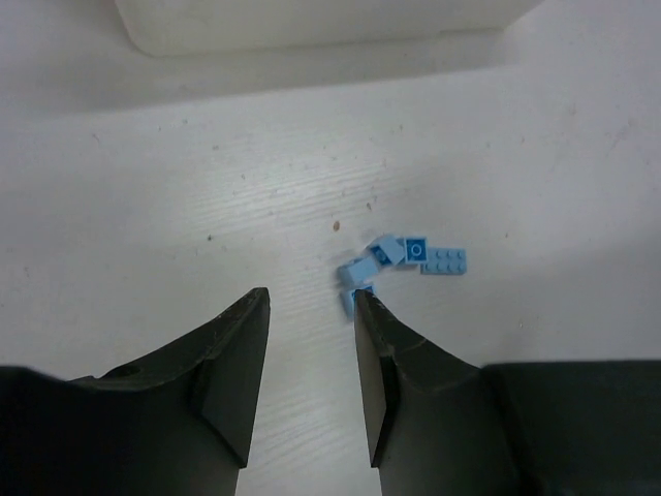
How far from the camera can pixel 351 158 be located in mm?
241

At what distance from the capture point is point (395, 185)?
0.817ft

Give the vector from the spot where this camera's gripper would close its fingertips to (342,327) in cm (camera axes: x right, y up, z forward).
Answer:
(1.1, -2.5, 7.7)

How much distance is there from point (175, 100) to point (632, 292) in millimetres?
349

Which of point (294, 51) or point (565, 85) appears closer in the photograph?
point (294, 51)

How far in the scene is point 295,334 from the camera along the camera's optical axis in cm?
21.7

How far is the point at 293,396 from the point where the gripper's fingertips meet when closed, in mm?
88

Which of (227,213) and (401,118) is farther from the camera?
(401,118)

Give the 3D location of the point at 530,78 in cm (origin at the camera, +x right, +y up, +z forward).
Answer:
(14.9, 13.2, 30.1)

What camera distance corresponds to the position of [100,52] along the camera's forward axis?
0.20m

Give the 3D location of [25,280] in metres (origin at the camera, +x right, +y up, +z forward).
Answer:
(-0.137, -0.012, 0.178)

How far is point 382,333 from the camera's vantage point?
0.10 metres

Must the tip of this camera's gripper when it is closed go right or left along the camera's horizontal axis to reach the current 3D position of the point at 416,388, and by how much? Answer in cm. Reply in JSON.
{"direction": "right", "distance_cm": 1.8}

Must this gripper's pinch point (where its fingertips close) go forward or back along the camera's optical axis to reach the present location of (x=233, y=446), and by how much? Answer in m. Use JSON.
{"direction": "back", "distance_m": 0.052}

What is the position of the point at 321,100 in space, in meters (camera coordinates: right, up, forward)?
(-0.006, 0.091, 0.239)

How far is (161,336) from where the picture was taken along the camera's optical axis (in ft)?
0.64

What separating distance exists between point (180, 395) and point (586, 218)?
32.6 cm

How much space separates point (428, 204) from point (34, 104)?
0.21m

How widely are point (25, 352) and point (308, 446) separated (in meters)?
0.14

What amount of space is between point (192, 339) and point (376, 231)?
161 mm

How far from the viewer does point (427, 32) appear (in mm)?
262

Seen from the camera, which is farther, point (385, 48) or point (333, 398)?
point (385, 48)

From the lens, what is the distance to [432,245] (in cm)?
25.3

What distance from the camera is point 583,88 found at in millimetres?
320

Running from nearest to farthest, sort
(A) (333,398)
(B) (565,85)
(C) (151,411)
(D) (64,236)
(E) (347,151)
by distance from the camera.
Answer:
(C) (151,411) < (D) (64,236) < (A) (333,398) < (E) (347,151) < (B) (565,85)

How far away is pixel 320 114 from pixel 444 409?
21.7 cm

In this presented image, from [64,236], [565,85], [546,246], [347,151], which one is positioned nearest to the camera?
[64,236]
